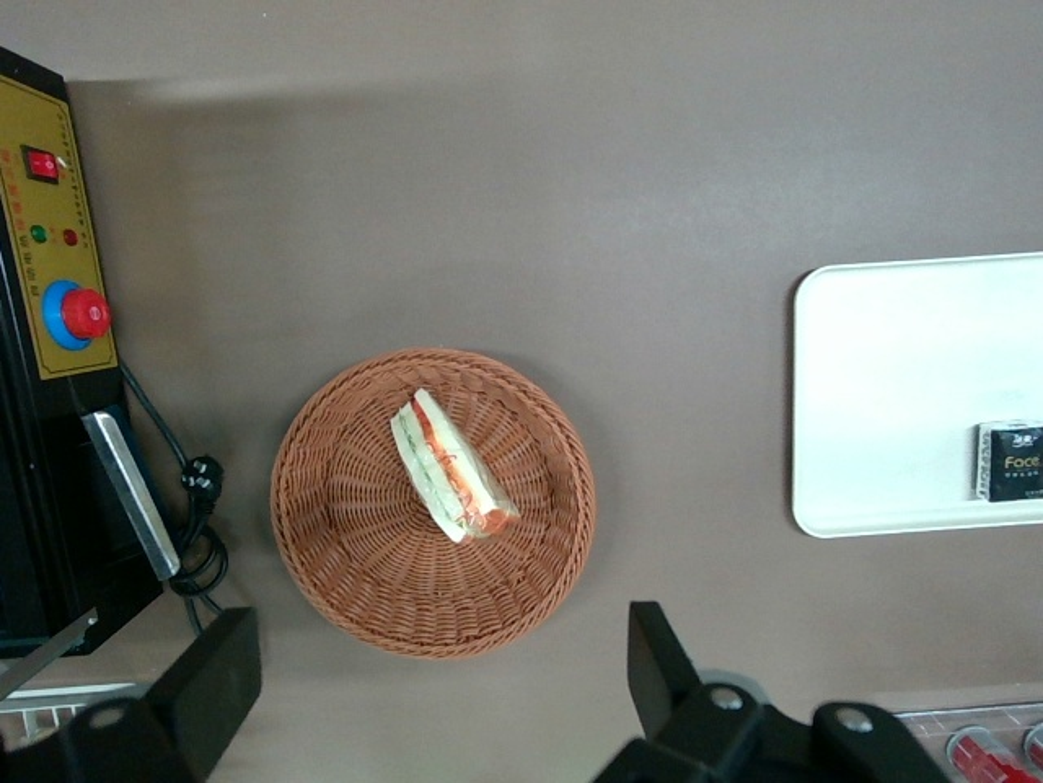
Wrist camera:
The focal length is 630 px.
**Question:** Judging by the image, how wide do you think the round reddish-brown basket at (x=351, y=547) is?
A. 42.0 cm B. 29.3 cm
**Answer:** B

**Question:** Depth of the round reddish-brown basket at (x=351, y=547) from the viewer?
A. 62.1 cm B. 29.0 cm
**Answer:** A

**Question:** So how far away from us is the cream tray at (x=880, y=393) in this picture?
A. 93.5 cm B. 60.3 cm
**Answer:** B

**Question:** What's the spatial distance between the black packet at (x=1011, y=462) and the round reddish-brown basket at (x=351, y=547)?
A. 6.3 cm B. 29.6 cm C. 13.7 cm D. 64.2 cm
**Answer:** D

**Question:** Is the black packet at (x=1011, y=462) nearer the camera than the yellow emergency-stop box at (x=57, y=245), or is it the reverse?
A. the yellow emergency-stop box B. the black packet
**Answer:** A

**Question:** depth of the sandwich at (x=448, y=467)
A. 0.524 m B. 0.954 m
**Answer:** A

